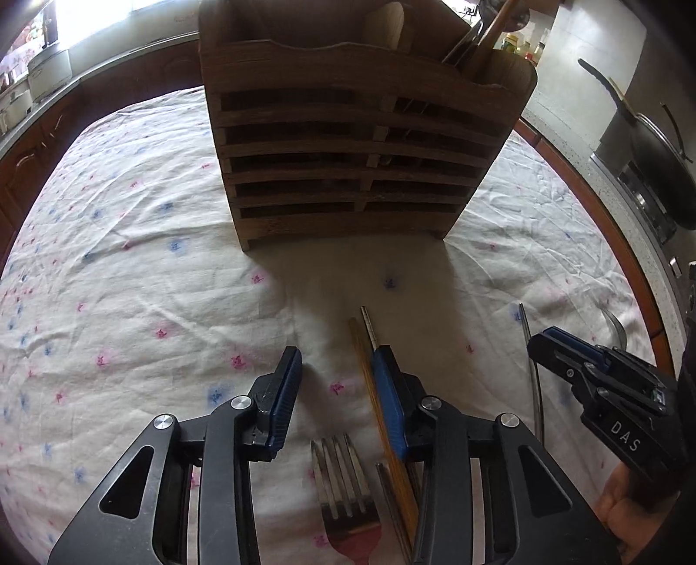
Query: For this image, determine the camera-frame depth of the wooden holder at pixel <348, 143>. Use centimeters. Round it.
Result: 10 centimeters
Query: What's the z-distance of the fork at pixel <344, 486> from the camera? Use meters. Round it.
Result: 0.09 meters
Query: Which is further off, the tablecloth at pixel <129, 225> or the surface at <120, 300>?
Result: the tablecloth at pixel <129, 225>
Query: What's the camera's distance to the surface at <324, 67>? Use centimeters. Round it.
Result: 7 centimeters
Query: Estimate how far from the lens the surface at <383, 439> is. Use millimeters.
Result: 109 millimeters
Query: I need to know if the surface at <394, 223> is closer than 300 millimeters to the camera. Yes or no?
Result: yes
